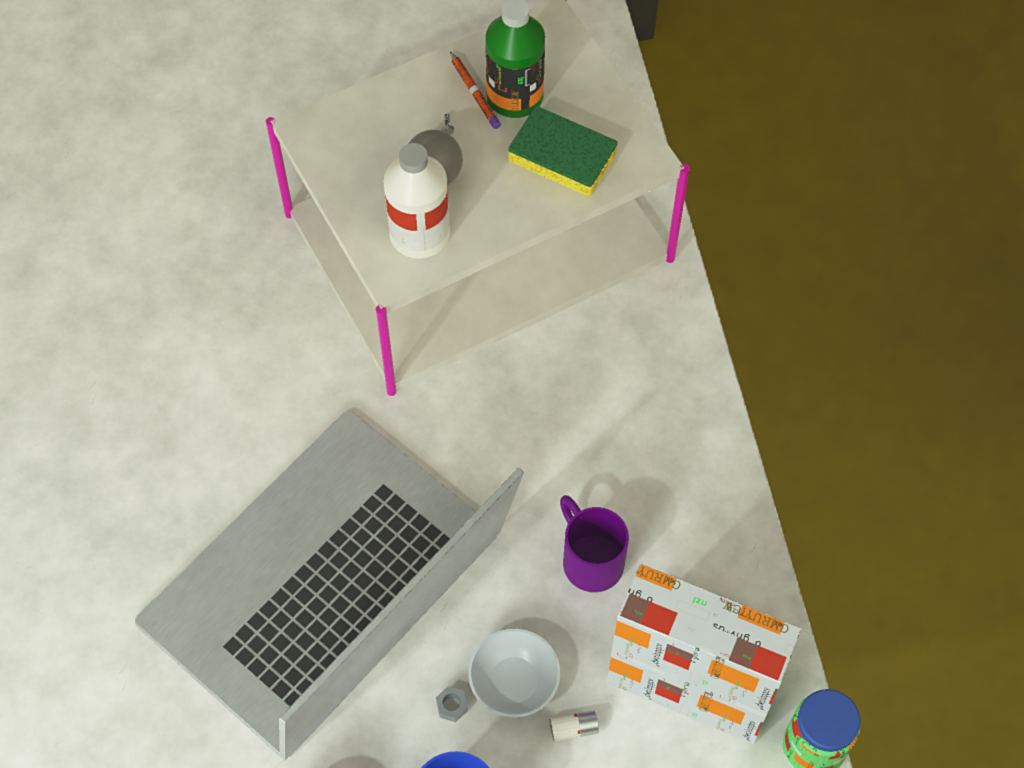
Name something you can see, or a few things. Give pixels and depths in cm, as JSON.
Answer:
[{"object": "mug", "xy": [593, 546], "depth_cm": 202.1}, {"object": "pen", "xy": [475, 91], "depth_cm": 205.9}]

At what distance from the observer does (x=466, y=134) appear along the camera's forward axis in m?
2.044

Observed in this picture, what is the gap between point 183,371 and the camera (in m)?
2.128

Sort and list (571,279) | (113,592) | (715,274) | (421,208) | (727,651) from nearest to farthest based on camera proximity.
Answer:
1. (727,651)
2. (421,208)
3. (113,592)
4. (571,279)
5. (715,274)

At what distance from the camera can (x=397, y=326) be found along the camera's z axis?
213.9 centimetres

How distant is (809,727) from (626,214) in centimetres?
71.4

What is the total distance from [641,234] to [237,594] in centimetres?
67.2

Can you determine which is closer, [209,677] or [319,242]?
[209,677]

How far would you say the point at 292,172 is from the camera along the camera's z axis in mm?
2261

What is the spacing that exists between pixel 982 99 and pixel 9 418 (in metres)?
2.008

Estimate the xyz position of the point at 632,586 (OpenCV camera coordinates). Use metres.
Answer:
(0.122, 0.204, 1.769)

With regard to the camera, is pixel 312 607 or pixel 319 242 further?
pixel 319 242

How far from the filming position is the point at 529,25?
1949 millimetres

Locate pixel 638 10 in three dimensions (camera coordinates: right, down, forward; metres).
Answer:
(0.237, -0.700, 3.287)

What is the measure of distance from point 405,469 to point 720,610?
465 mm

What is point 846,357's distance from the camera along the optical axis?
3.060 metres

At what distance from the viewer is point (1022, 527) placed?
2.914 metres

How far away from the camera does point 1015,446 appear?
2.982 m
